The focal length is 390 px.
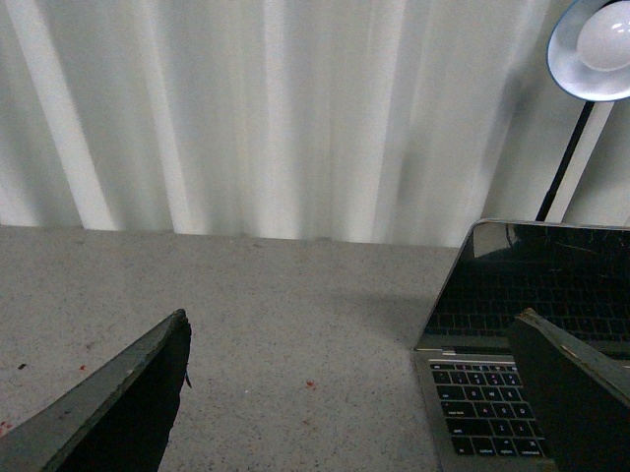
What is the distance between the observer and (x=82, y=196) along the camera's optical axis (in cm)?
61.7

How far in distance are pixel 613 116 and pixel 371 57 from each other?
1.159 ft

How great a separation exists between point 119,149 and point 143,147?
3.9cm

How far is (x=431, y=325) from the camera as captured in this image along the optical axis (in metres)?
0.414

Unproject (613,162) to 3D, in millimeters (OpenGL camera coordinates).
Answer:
(446, 118, -580)

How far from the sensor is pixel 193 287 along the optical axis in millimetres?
534

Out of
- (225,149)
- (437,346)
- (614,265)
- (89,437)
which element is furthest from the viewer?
(225,149)

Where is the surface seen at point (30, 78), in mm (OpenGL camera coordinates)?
(-390, 224, -533)

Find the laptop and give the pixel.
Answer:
(491,402)

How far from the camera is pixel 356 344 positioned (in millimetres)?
460

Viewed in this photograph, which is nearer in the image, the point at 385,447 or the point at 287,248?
the point at 385,447

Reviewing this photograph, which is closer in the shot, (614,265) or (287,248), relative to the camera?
(614,265)

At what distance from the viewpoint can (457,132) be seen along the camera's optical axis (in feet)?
1.863

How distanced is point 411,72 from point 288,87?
0.164m

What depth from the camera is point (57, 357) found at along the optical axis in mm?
420

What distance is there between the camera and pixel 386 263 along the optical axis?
23.94 inches

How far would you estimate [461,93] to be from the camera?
21.24 inches

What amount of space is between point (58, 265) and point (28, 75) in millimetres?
263
